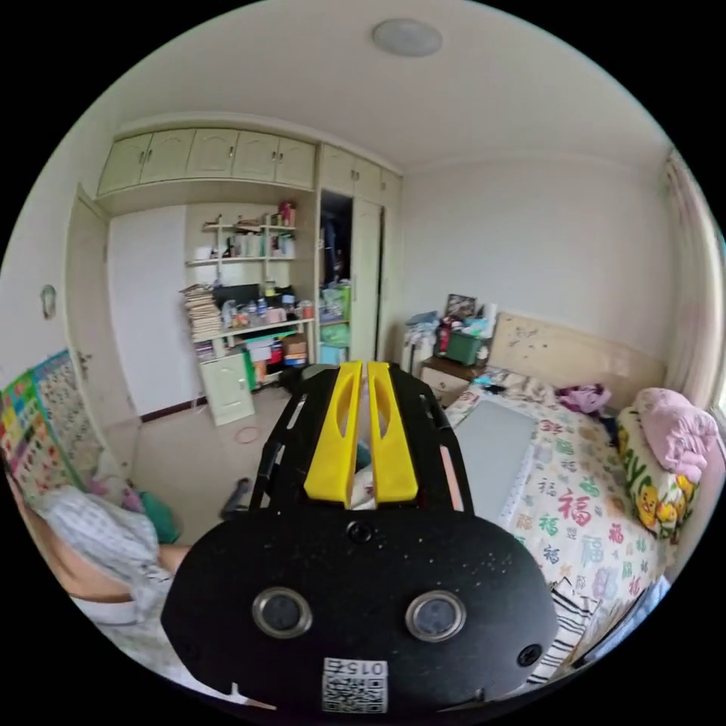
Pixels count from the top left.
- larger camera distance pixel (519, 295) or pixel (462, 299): Pixel (462, 299)
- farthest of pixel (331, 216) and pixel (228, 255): Pixel (331, 216)
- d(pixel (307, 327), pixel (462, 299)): 1.91 m
